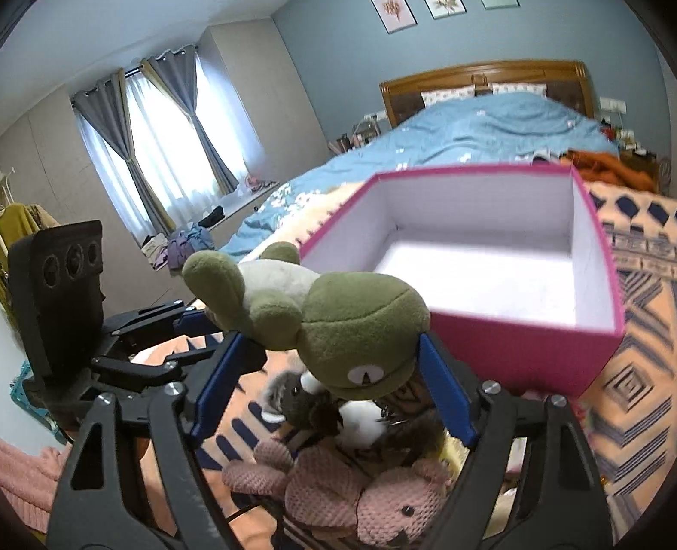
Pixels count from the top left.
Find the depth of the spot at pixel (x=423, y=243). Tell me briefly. Maybe 37.4 cm.
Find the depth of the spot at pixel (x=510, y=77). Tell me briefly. Maybe 113.5 cm.
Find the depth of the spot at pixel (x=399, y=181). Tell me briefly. Maybe 36.3 cm.
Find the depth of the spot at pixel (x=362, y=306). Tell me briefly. Maybe 11.0 cm.
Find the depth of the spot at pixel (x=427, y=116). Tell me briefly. Maybe 150.6 cm.
